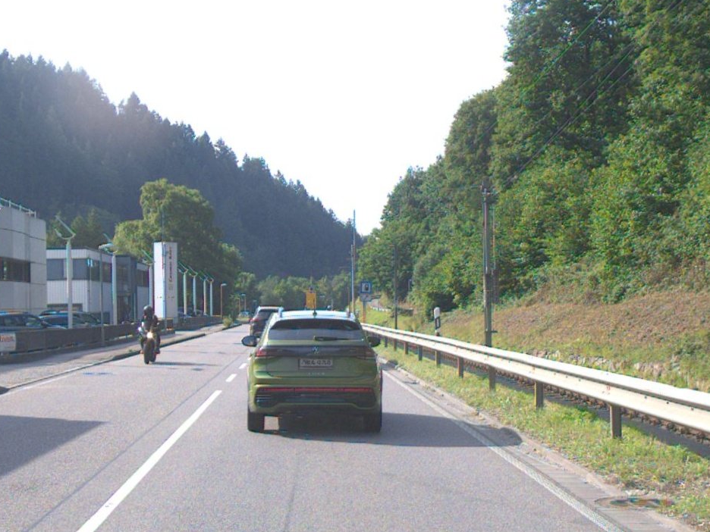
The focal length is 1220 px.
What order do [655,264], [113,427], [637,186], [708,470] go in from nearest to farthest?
[708,470]
[113,427]
[655,264]
[637,186]

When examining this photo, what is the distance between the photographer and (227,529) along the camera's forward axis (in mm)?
8683

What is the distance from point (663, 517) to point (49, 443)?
7.65 meters

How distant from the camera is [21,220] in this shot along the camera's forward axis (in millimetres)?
68755

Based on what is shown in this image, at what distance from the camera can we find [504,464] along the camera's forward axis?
40.8ft

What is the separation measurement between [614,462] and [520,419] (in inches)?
173

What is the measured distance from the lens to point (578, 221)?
218 ft

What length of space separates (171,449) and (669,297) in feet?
107

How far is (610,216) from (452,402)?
35118mm

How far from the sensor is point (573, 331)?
51180 mm

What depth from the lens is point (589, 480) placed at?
1133cm

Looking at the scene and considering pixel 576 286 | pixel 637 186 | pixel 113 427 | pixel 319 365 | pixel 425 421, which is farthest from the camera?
pixel 576 286

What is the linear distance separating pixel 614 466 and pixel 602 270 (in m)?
48.3

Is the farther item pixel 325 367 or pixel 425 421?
pixel 425 421

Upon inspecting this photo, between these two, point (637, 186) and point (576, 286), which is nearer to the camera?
point (637, 186)

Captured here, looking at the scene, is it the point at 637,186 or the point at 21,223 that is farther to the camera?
the point at 21,223

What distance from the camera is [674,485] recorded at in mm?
10558

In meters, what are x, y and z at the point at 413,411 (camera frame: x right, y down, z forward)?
(0.91, 2.16, 19.12)

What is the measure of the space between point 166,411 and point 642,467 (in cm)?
926

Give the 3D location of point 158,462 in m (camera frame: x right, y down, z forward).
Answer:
(-2.02, 1.92, 12.45)

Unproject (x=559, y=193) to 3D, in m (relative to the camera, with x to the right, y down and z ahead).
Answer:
(11.41, -3.84, 68.88)

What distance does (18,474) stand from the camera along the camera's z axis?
11.4 m

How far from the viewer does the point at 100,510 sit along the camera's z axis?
931 cm
